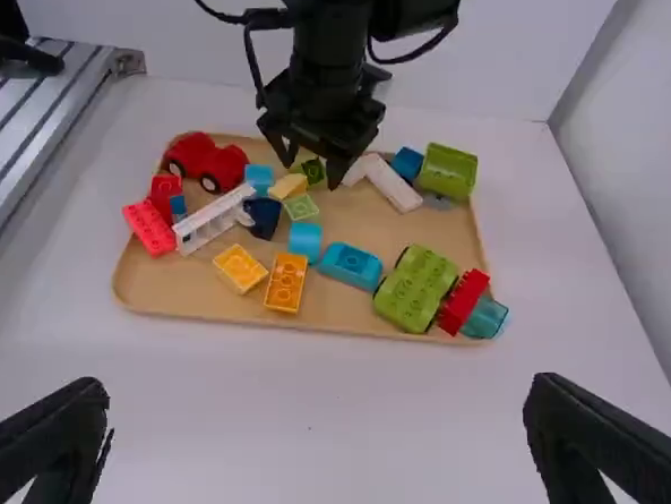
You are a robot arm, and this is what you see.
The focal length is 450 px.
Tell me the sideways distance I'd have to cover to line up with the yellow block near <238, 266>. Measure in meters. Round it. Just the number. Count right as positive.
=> -0.08
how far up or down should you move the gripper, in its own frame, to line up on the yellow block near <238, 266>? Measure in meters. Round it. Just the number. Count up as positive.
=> -0.14
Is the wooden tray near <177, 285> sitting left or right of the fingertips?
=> left
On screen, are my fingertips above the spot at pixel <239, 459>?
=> yes
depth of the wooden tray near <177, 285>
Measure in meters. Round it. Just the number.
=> 0.44
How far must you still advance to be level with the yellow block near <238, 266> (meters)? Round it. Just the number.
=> 0.31
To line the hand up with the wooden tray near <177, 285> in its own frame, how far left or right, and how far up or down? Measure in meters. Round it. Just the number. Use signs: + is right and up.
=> -0.14, -0.16
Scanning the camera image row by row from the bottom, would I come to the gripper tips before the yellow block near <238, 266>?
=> yes
